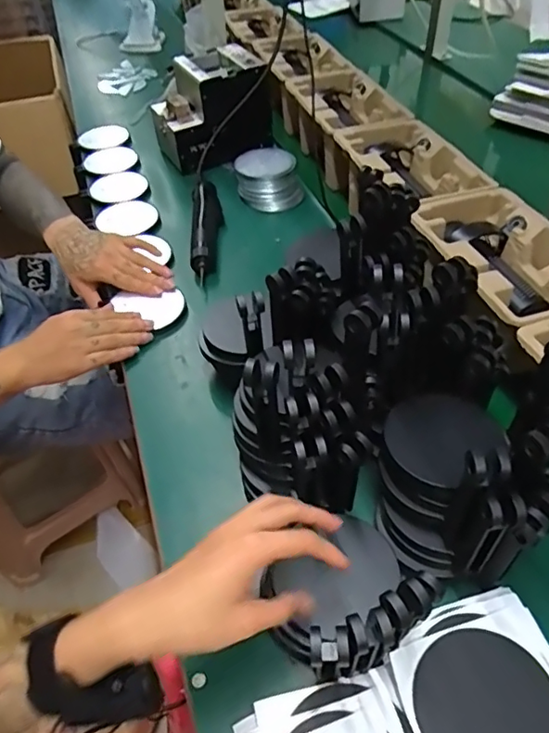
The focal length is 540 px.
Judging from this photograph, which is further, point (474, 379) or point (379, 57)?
point (379, 57)

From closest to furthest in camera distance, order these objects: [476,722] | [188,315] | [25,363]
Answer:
[476,722], [25,363], [188,315]

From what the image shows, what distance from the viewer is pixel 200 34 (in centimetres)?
112.1

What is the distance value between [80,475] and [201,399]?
2.984 ft

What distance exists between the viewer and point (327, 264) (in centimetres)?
67.4

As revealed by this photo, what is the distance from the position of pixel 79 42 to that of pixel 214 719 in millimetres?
1610

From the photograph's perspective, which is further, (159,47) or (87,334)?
(159,47)

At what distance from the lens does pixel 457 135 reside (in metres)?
1.45

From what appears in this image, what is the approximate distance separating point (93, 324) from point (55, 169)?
72.9 centimetres

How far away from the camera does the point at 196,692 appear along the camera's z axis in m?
0.40

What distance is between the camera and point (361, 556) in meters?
0.45

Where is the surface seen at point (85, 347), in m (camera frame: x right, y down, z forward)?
(-0.215, -0.022, 0.612)

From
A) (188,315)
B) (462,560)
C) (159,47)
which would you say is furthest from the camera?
(159,47)

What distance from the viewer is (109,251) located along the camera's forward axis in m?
0.70

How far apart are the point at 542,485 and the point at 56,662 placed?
33.7 centimetres

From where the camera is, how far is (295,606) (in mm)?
367

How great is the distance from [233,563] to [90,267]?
481mm

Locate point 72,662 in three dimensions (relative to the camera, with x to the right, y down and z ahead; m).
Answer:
(-0.125, 0.184, 0.333)

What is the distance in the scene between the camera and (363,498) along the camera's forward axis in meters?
0.49

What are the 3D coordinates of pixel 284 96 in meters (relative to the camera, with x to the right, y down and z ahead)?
(0.018, -0.500, 0.994)

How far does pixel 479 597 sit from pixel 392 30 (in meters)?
1.57

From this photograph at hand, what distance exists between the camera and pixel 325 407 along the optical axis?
15.81 inches

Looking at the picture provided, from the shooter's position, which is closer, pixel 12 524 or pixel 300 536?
pixel 300 536
